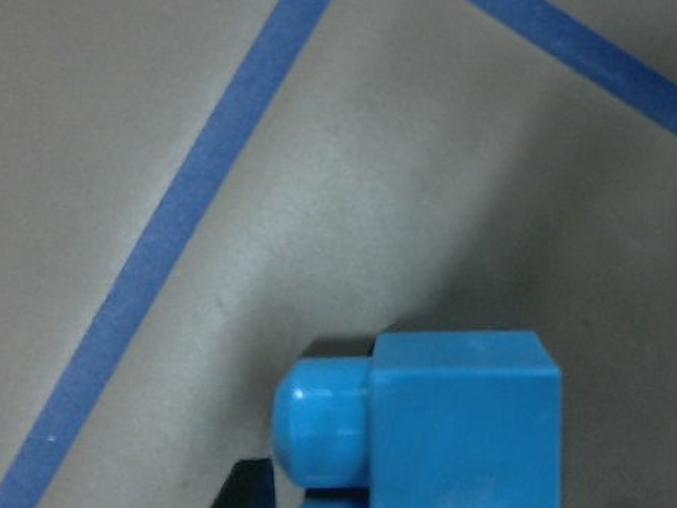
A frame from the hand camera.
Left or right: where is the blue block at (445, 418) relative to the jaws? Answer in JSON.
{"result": "left"}
